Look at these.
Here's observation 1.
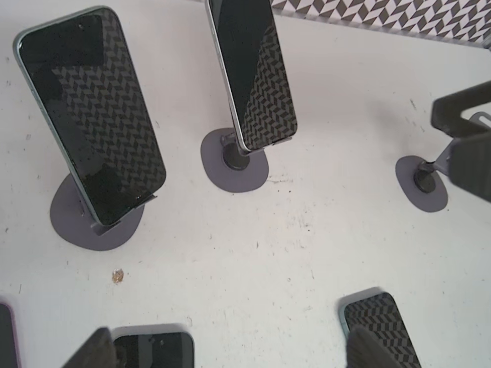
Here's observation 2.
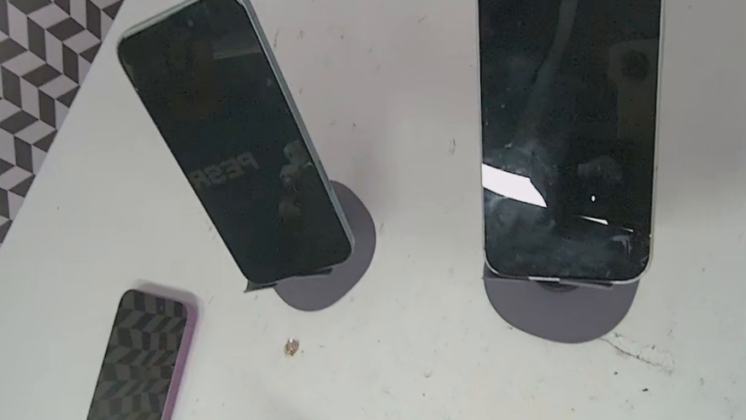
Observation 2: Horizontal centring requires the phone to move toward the right.
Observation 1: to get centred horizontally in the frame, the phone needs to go right.
